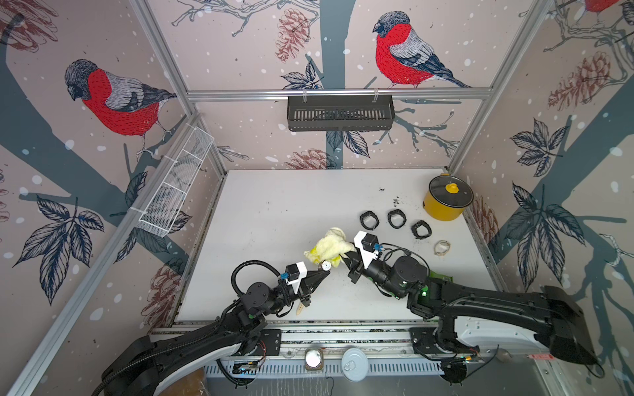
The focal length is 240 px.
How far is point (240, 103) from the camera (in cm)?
100.1
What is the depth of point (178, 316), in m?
0.809
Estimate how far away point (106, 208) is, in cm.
65.5
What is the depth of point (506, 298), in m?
0.466
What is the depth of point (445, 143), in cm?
116.4
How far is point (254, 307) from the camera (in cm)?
57.4
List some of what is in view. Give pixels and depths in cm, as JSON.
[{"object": "cream strap analog watch", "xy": [441, 247], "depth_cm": 95.9}, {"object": "yellow pot with glass lid", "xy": [447, 195], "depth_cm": 97.5}, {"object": "black hanging wire basket", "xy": [334, 112], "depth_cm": 107.9}, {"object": "glass spice jar silver lid", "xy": [313, 356], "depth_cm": 63.6}]
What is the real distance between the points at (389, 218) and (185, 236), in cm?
84.5
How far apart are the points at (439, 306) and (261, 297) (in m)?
0.407
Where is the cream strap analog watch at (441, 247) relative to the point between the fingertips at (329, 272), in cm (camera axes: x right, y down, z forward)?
45.4, -0.6, 27.4
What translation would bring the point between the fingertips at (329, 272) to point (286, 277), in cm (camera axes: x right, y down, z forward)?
-10.5, -2.1, -9.7
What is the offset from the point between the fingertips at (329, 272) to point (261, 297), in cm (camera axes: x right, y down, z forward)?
-16.5, 2.3, -11.1
